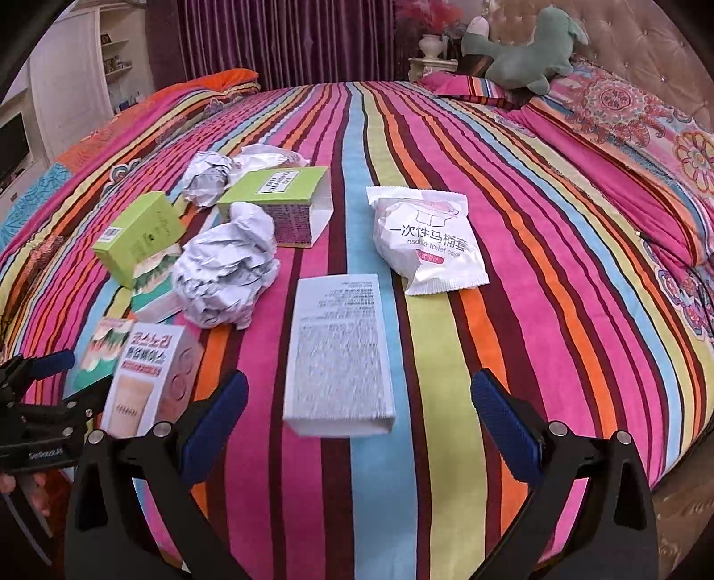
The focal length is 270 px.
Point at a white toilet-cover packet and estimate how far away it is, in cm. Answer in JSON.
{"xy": [424, 241], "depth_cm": 17.0}
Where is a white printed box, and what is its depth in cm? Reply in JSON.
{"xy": [338, 348], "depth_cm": 12.3}
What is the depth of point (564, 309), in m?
0.168
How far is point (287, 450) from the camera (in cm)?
11.9
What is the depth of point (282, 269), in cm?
20.1
